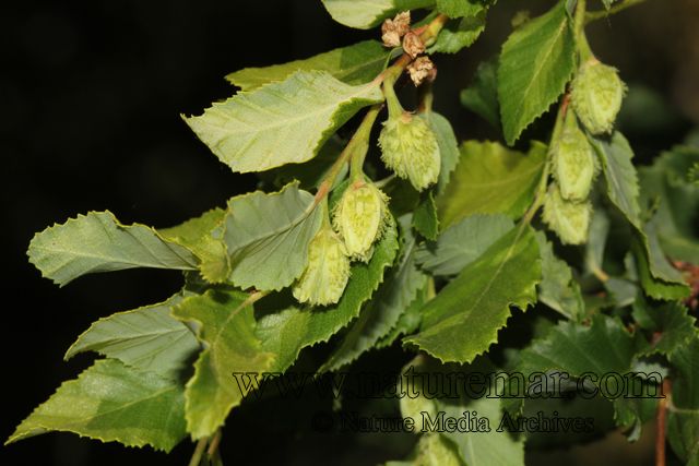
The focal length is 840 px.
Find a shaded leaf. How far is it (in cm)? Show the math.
Position in the image: (281, 121)
Opposite edges: (206, 143), (379, 91)
Apparent size = √((379 - 206)² + (143 - 91)²) = 181 px
True size ≈ 3.0 cm
Depth = focal length · true size / apparent size = 840 · 3.0 / 181 = 13.9 cm
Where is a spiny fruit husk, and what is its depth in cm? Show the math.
Position in the image: (360, 218)
Opposite edges: (357, 260), (365, 181)
Apparent size = √((365 - 357)² + (260 - 181)²) = 79 px
True size ≈ 1.3 cm
Depth = focal length · true size / apparent size = 840 · 1.3 / 79 = 13.8 cm
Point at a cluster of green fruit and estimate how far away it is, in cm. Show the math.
Position in the image: (580, 152)
Opposite edges: (560, 239), (600, 62)
Apparent size = √((600 - 560)² + (239 - 62)²) = 181 px
True size ≈ 3.6 cm
Depth = focal length · true size / apparent size = 840 · 3.6 / 181 = 16.7 cm
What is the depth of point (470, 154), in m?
0.207
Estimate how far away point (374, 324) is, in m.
0.170
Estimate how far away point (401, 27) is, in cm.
15.4
